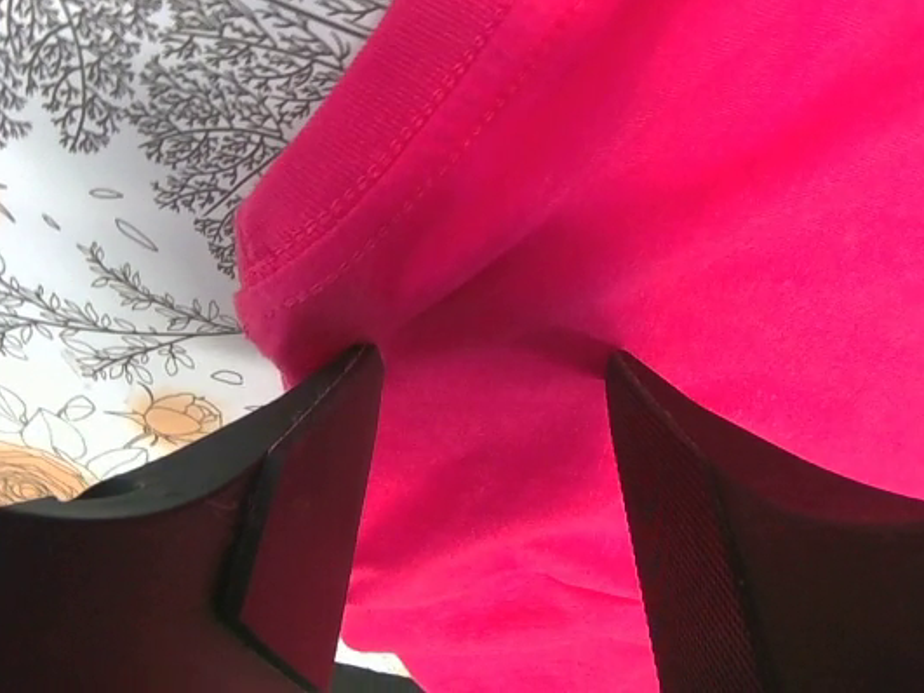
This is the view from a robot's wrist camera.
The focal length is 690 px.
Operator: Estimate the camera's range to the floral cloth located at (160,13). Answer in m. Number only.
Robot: 0.109
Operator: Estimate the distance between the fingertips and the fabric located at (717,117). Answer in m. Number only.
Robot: 0.070
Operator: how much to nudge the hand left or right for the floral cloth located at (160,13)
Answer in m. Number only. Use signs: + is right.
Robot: -0.052
